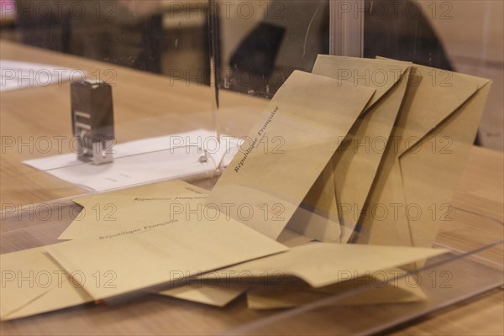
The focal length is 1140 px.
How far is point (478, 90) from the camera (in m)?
0.670
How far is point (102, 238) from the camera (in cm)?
72.0
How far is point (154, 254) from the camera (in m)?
0.682
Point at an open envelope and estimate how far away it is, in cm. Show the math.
Position in the image: (326, 263)
Endpoints: (205, 275), (447, 251)
Apparent size = √((447 - 205)² + (275 - 251)²) = 243 px
Physical size ≈ 13.5 cm
Depth = focal length · physical size / apparent size = 1140 · 13.5 / 243 = 63.3 cm
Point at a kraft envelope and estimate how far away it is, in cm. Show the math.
Position in the image: (161, 254)
Endpoints: (60, 265), (284, 246)
Apparent size = √((284 - 60)² + (265 - 246)²) = 225 px
Physical size ≈ 13.5 cm
Depth = focal length · physical size / apparent size = 1140 · 13.5 / 225 = 68.4 cm
